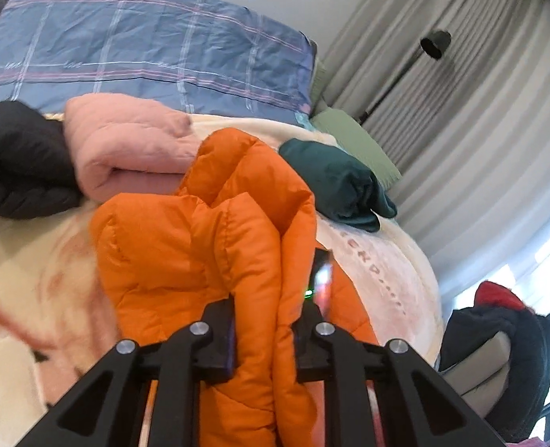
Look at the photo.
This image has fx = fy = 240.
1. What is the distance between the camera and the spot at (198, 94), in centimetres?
76.6cm
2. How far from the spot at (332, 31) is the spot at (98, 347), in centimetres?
178.0cm
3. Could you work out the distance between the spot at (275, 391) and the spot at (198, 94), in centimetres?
91.6cm
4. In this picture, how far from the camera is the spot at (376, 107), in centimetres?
116.9cm
